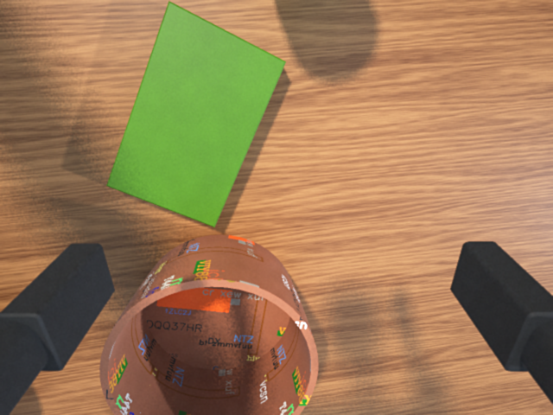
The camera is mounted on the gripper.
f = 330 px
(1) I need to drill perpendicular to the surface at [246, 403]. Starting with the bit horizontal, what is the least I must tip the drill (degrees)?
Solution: 2°
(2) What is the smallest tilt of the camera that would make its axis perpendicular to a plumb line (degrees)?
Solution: 72°
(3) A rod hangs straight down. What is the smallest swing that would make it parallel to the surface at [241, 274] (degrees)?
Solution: 1°
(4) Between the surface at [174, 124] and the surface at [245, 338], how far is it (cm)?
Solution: 15.5 centimeters
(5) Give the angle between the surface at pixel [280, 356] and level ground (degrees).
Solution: 87°
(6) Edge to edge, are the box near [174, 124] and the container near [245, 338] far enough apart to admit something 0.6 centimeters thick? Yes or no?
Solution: Yes
